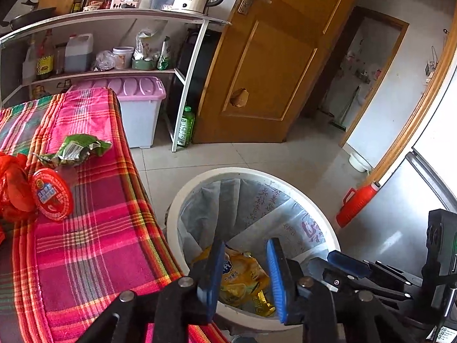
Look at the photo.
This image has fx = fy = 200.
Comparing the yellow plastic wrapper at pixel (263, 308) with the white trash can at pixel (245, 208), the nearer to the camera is the yellow plastic wrapper.
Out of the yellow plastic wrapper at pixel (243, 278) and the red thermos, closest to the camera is the yellow plastic wrapper.
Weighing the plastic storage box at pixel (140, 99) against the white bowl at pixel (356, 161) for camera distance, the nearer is the plastic storage box.
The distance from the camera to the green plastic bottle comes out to 1031 millimetres.
